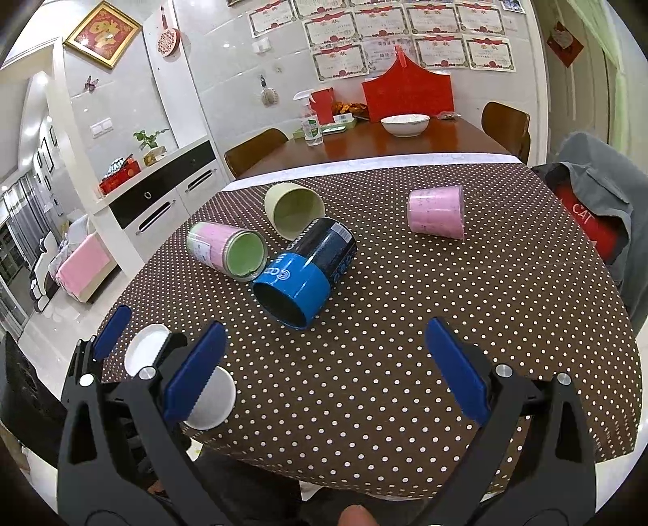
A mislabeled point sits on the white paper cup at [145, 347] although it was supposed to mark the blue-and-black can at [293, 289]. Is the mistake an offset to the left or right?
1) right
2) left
2
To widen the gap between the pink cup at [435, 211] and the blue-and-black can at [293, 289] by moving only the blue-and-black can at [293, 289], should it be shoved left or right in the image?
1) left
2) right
1
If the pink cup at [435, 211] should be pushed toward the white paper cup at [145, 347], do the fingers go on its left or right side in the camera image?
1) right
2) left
1
